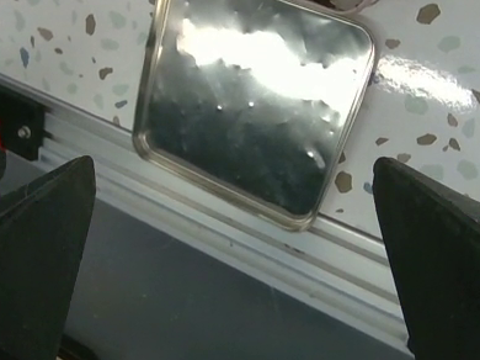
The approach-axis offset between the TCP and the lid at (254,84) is 19 centimeters.
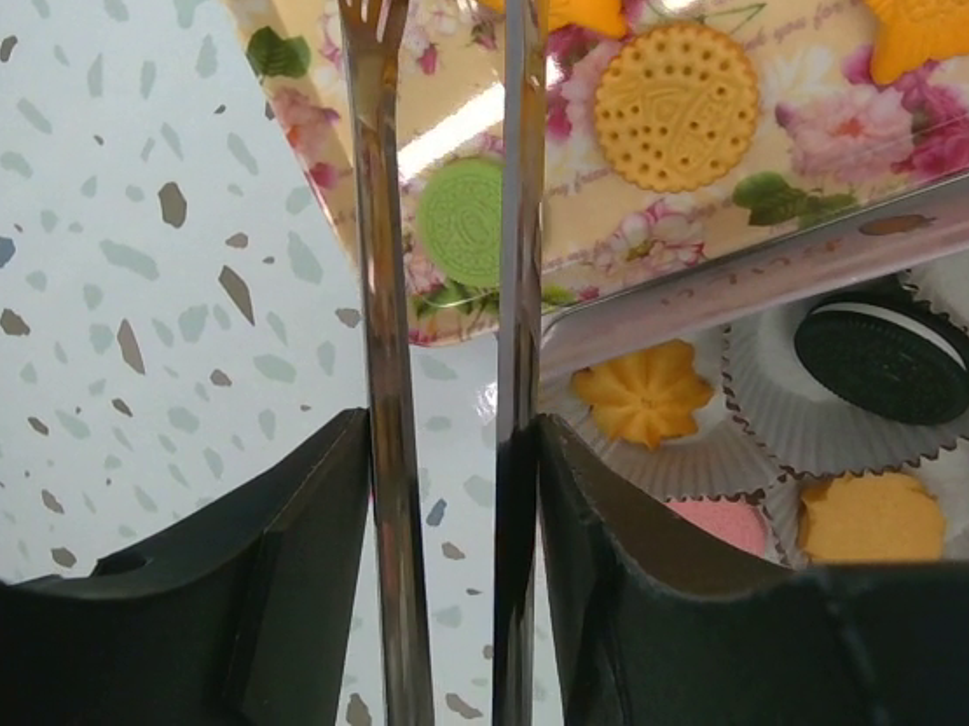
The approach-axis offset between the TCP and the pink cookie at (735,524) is 2 centimeters.
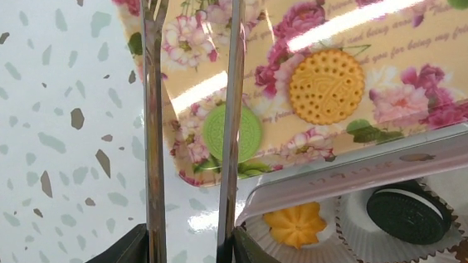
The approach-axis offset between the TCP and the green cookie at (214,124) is 11 centimeters.
